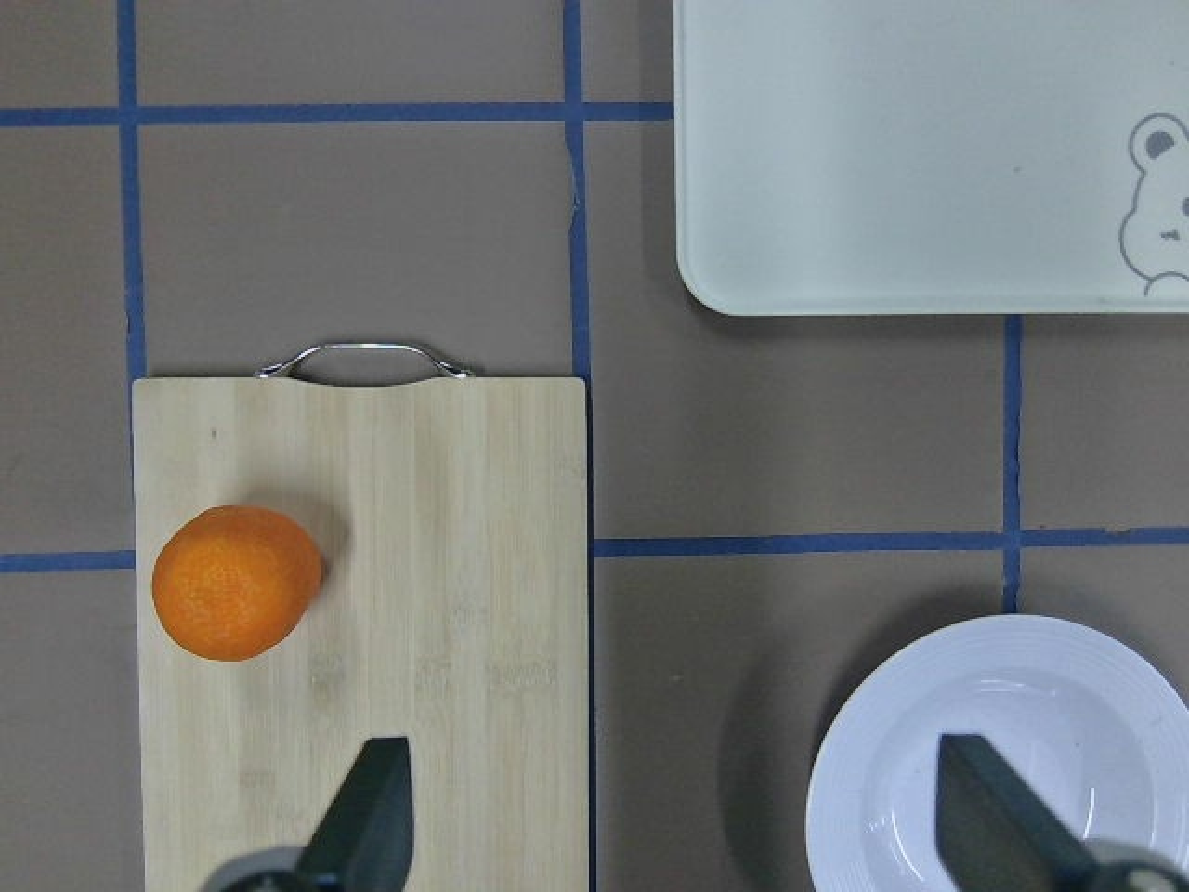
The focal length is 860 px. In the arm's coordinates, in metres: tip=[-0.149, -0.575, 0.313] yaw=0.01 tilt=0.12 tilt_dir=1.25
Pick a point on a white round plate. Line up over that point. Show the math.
White round plate: pixel (1091, 725)
Where the gripper would land: (605, 552)
Gap right in the image ≈ 0.268 m
Gap up in the image ≈ -0.104 m
Image right, in the arm's axes = (cos(yaw), sin(yaw)) = (cos(0.01), sin(0.01)) = (1.000, 0.010)
Image up, in the arm's axes = (-sin(yaw), cos(yaw)) = (-0.010, 1.000)
Move = gap right × image right + gap up × image up = 0.268 × (1.000, 0.010) + (-0.104) × (-0.010, 1.000) = (0.269, -0.101) m
New position = tip + move = (-0.149, -0.575) + (0.269, -0.101) = (0.120, -0.676) m
Distance to move = √(0.269² + (-0.101)²) = 0.287 m
Lined up to begin with (within 0.02 m)? 0.287 ≥ 0.02, so no
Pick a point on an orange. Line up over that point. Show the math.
Orange: pixel (236, 575)
Where the gripper would land: (605, 552)
Gap right in the image ≈ -0.174 m
Gap up in the image ≈ 0.004 m
Image right, in the arm's axes = (cos(yaw), sin(yaw)) = (cos(0.01), sin(0.01)) = (1.000, 0.010)
Image up, in the arm's axes = (-sin(yaw), cos(yaw)) = (-0.010, 1.000)
Move = gap right × image right + gap up × image up = -0.174 × (1.000, 0.010) + 0.004 × (-0.010, 1.000) = (-0.174, 0.002) m
New position = tip + move = (-0.149, -0.575) + (-0.174, 0.002) = (-0.323, -0.573) m
Distance to move = √((-0.174)² + 0.002²) = 0.174 m
Lined up to begin with (within 0.02 m)? 0.174 ≥ 0.02, so no
